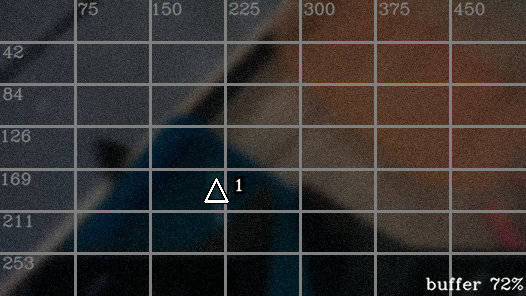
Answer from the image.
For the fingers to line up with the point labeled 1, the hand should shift 0.07 m to the left.
